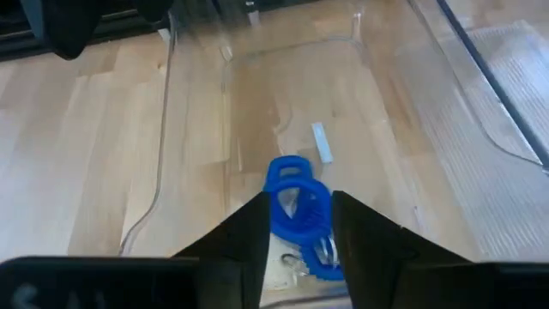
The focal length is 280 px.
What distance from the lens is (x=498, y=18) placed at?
0.267 metres

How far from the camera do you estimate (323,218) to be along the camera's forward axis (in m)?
0.187

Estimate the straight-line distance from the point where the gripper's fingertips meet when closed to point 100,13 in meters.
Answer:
0.115

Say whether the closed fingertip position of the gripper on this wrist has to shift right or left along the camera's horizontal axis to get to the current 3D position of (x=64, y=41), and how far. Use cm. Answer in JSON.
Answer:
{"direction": "left", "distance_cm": 8.1}

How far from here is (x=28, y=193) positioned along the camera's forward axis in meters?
0.264

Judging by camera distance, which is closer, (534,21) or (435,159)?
(435,159)

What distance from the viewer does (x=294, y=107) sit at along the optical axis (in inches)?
10.16

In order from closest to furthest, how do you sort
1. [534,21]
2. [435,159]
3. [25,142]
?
1. [435,159]
2. [534,21]
3. [25,142]

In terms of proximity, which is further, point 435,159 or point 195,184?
point 195,184

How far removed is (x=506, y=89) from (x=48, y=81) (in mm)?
485

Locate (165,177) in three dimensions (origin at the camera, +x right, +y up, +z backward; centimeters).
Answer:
(-9.9, -1.8, -24.8)

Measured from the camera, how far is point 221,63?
29.9 centimetres

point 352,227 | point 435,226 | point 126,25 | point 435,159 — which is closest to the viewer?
point 352,227

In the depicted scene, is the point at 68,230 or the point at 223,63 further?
the point at 223,63

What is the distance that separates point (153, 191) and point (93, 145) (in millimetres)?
95

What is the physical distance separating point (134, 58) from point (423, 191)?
0.336m

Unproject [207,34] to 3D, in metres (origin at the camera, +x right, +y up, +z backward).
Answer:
(-0.082, 0.144, -0.325)

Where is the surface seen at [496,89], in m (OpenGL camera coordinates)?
(0.187, 0.058, -0.234)

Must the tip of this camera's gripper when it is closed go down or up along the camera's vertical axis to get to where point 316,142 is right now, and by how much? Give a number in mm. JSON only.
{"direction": "up", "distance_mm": 32}

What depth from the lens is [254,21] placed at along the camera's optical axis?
321 millimetres

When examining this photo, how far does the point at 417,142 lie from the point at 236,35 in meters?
0.224

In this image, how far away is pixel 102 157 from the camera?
0.269 meters

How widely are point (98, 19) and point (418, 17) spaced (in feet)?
0.958

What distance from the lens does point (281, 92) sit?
10.59 inches

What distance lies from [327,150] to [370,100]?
63 mm

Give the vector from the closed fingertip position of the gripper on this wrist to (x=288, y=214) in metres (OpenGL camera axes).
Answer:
(-0.002, -0.022, -0.090)

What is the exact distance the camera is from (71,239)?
235 mm
